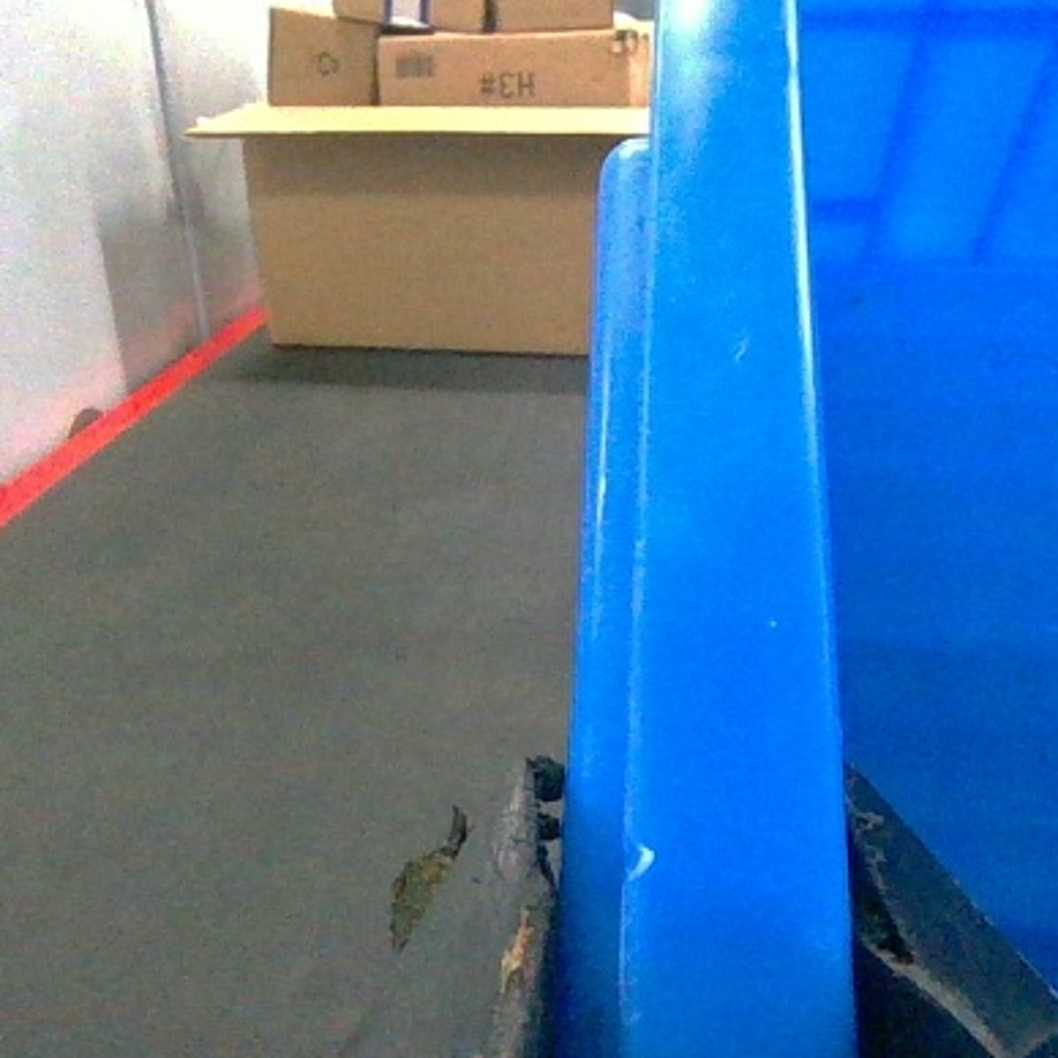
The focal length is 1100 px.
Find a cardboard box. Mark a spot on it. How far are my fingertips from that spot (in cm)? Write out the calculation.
Where the fingertips would meet: pixel (681, 804), depth ≈ 10.0 cm
Cardboard box: pixel (320, 55), depth ≈ 110.9 cm
Ahead = object depth - fingertip depth = 110.9 - 10.0 = 100.9 cm
Right of the fingertips ≈ -27.8 cm
Down from the fingertips ≈ -53.0 cm
Straight-line distance = √(ahead² + right² + down²) = √(100.9² + (-27.8)² + (-53.0)²) = 117.3 cm
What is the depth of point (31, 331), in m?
0.935
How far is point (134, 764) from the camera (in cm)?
55.4
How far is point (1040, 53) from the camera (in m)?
0.231
